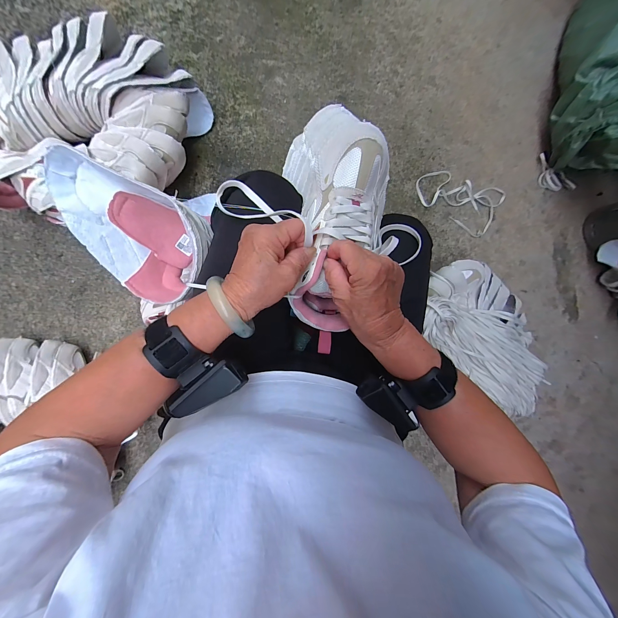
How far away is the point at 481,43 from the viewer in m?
0.789

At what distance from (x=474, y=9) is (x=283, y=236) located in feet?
3.587

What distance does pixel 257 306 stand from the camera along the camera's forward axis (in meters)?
0.246

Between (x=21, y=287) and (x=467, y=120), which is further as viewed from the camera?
(x=467, y=120)

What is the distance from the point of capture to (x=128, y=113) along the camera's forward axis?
22.88 inches

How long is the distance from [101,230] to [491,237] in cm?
99.4

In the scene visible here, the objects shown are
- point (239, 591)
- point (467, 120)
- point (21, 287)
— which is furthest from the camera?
point (467, 120)

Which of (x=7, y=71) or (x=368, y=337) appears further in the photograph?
(x=7, y=71)

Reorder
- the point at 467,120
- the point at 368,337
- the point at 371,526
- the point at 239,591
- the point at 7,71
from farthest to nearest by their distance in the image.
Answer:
the point at 467,120 → the point at 7,71 → the point at 368,337 → the point at 371,526 → the point at 239,591

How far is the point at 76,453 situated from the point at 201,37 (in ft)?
3.222

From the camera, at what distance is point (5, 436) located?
7.89 inches

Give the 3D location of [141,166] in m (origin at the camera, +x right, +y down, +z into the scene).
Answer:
(-0.360, -0.307, 0.573)

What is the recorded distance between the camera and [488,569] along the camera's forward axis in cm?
17.7

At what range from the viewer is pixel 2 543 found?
0.147 metres

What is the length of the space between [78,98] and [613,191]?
1.488m

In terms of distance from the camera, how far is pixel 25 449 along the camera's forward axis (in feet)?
0.627

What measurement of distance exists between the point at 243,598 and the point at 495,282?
813mm

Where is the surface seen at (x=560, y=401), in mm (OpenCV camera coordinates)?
(881, 323, 932)

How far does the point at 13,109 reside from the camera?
0.559 m

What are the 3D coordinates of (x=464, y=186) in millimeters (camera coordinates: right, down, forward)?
(470, -370, 806)

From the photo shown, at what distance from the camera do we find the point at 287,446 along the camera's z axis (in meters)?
0.217

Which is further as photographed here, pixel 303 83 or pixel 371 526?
pixel 303 83

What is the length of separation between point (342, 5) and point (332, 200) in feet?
2.769
